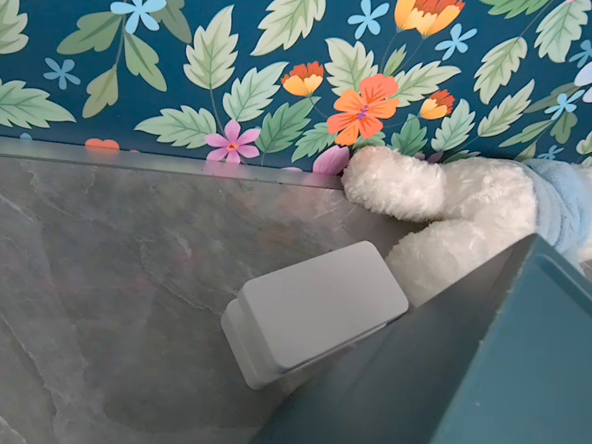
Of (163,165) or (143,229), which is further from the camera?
(163,165)

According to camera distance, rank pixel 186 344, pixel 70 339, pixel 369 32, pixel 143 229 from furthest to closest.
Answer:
pixel 369 32 > pixel 143 229 > pixel 186 344 > pixel 70 339

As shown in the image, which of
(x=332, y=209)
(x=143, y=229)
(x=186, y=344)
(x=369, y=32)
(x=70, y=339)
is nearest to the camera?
(x=70, y=339)

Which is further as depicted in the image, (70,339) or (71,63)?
(71,63)

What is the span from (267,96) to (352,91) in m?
0.085

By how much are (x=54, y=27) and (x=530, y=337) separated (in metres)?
0.352

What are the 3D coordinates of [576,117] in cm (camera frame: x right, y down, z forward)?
(32.2, -11.1, 54.7)

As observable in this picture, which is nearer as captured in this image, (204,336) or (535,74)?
(204,336)

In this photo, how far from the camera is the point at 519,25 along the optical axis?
423mm

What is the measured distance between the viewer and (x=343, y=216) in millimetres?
466

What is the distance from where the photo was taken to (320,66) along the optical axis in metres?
0.401

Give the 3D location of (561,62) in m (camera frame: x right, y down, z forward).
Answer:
(0.262, -0.148, 0.474)

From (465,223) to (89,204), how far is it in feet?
1.131

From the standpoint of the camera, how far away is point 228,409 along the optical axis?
306 mm

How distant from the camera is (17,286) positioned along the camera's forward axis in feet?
0.944

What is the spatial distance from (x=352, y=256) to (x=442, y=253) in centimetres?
9.9

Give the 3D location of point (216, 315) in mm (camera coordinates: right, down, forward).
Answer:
(-68, 74, 343)

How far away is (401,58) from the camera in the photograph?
1.373 feet

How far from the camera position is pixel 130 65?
349 mm

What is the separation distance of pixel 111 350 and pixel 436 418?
25.7cm

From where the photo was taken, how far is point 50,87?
0.343 meters

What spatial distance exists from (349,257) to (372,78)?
17.3 cm

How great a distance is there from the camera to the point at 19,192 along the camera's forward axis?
328 millimetres
